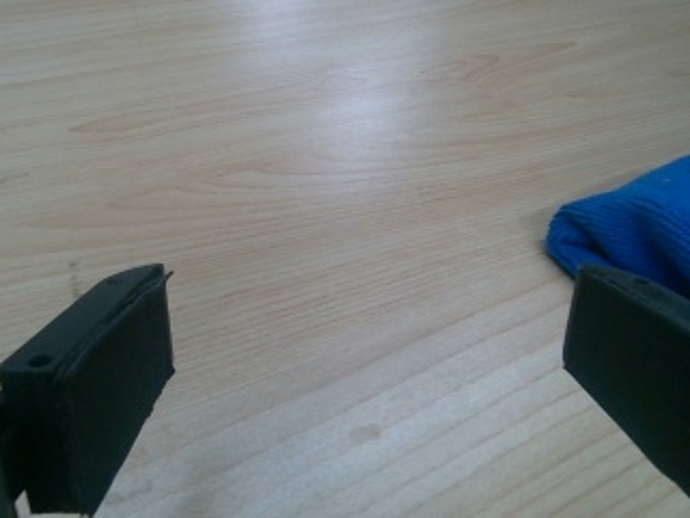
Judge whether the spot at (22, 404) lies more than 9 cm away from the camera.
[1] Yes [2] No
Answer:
2
